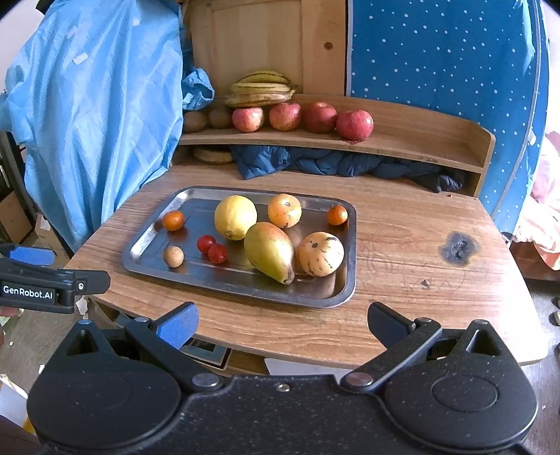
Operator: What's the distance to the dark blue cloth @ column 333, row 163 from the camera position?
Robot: 46.5 centimeters.
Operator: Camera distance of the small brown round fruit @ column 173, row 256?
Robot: 30.0 centimeters.
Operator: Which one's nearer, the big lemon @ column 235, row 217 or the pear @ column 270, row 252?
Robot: The pear.
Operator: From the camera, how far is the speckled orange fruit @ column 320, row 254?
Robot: 26.8 centimeters.
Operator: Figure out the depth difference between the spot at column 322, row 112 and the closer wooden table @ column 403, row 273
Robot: 14.4 centimeters.
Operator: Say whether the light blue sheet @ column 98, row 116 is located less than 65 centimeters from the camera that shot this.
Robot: Yes.
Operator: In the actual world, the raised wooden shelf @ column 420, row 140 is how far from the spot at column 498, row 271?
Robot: 30.2 centimeters.
